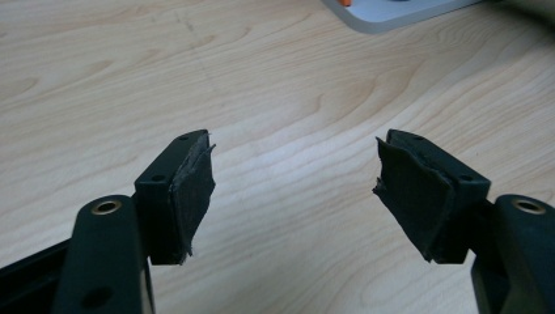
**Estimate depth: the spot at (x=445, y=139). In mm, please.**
about 202mm

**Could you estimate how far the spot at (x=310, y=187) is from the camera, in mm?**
about 173mm

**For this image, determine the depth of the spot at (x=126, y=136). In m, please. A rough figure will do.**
about 0.18m

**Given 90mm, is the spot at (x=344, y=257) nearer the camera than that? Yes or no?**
no

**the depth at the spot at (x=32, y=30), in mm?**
about 229mm

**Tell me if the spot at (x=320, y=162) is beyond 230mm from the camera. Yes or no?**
no

